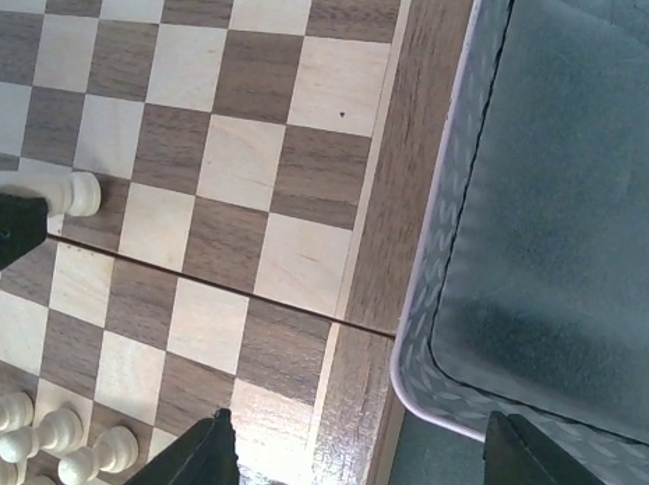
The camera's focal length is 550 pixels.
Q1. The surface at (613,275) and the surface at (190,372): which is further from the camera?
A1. the surface at (190,372)

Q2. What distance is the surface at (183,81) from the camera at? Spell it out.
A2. twenty centimetres

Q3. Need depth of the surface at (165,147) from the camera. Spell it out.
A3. twenty centimetres

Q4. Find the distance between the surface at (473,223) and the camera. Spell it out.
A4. eighteen centimetres

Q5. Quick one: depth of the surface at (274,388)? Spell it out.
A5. eighteen centimetres

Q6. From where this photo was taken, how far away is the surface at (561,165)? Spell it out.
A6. seventeen centimetres

